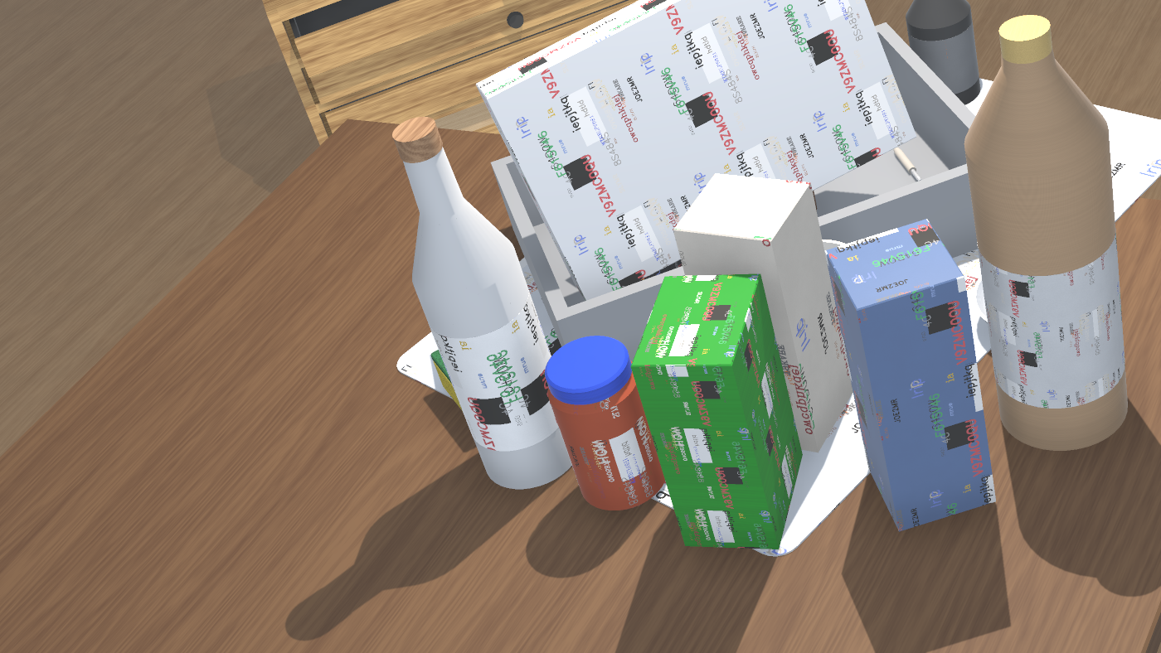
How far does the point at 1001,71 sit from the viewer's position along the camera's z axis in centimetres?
103.2

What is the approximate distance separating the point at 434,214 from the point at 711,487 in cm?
26.3

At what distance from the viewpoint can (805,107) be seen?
1.319 meters

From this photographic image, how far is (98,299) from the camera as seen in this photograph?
9.775ft

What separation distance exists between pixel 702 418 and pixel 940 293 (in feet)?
0.571

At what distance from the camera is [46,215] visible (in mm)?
3272

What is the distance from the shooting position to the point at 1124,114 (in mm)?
1453

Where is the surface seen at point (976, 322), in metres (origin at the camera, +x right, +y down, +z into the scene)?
(0.303, -0.003, 1.291)

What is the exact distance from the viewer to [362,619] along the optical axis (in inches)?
47.60

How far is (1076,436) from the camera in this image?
3.796 ft

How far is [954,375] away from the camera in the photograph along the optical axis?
1071mm

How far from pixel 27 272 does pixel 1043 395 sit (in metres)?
2.391

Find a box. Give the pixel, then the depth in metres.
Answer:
(913, 372), 1.063 metres

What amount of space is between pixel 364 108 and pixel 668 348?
5.790 ft

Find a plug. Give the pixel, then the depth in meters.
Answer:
(906, 163), 1.460 meters

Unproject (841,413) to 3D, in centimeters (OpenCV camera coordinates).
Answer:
(19.3, 6.5, 124.9)

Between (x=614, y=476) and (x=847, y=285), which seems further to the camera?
(x=614, y=476)

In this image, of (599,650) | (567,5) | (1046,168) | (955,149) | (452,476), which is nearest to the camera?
(1046,168)

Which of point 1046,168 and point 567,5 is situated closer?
point 1046,168
